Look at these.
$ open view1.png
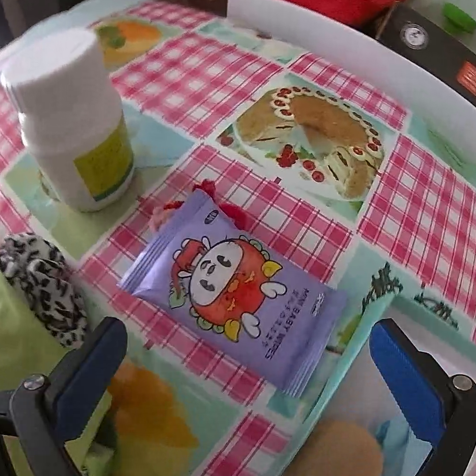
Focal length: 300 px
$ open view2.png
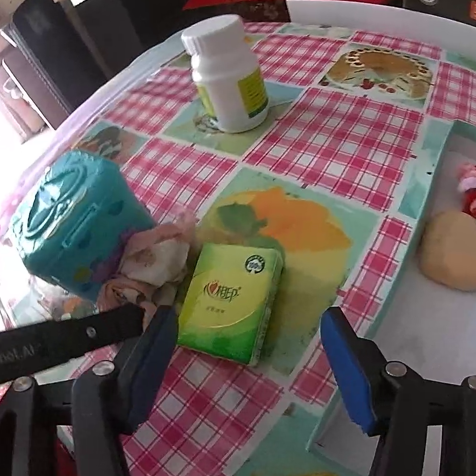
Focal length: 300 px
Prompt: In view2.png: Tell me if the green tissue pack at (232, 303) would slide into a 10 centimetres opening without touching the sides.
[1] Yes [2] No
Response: 1

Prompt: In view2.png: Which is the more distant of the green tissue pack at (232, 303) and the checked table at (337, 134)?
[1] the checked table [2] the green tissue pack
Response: 1

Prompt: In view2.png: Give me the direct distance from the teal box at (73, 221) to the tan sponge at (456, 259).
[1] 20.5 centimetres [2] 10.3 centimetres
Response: 1

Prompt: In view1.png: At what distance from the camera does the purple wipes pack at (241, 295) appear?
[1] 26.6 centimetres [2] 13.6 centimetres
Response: 2

